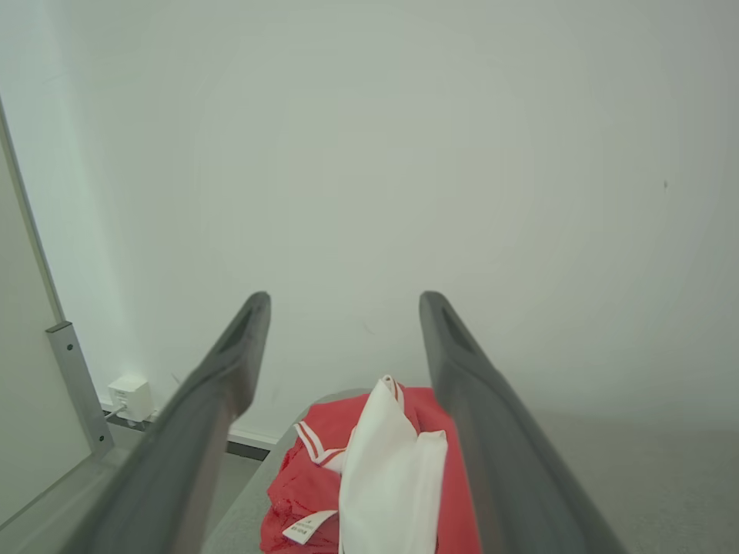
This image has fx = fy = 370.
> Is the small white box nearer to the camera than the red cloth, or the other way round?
The red cloth
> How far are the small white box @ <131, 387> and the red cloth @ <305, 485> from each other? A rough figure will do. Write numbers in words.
Seventy-nine centimetres
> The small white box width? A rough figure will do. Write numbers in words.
Nine centimetres
